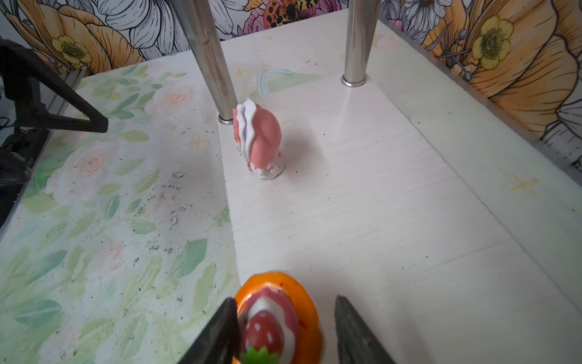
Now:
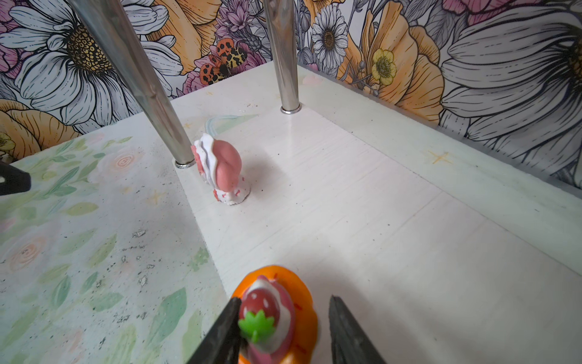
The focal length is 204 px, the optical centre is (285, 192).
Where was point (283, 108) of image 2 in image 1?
[344, 78]
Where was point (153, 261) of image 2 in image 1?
[185, 205]
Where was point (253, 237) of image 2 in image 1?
[276, 220]
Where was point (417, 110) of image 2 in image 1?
[516, 113]
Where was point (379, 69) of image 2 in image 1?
[484, 45]
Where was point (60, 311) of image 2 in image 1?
[109, 223]
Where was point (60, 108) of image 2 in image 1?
[129, 29]
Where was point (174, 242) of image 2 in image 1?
[206, 192]
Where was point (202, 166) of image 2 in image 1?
[238, 135]
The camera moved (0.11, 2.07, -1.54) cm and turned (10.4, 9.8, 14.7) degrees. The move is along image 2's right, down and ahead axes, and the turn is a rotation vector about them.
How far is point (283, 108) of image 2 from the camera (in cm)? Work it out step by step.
Match in image 1: (344, 78)
Lens distortion: small, but non-square pixels can throw off triangulation
Depth by eye: about 30.1 cm
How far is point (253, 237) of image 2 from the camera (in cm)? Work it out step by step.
Match in image 1: (276, 220)
Lens distortion: small
Corrected for the turn = (276, 220) rotated by (-10.4, -9.8, -14.7) degrees = (252, 266)
Parallax in y = 266 - 237 = 29 px
Pixels from centre = 266 - 192 = 74 px
Depth = (focal length * move down - pixels from centre * move ahead) / parallax = (204 * 2.07 - 74 * (-1.54)) / 29 = (422.28 - (-113.96)) / 29 = 536.24 / 29 = 18.5 cm
